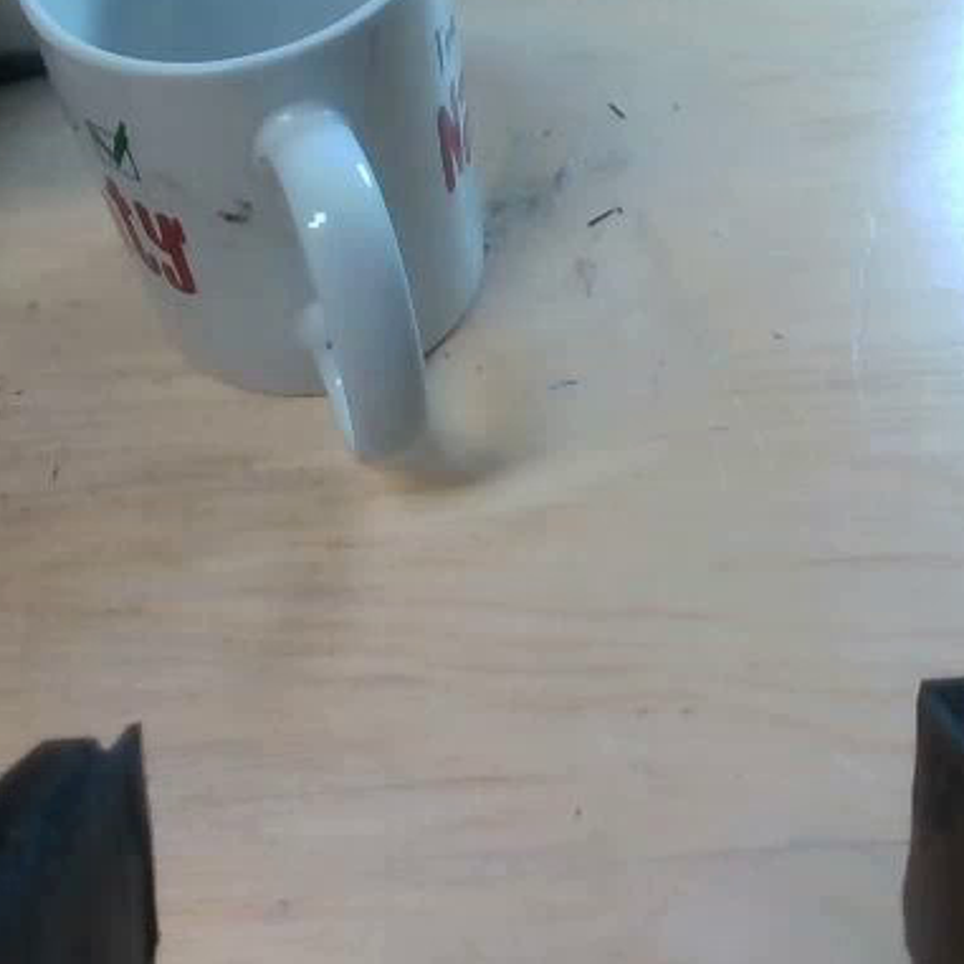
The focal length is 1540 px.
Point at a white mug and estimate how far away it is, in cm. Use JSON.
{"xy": [251, 122], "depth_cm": 28.6}
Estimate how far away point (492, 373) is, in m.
0.353
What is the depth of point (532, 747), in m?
0.300
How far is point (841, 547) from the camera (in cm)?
31.9
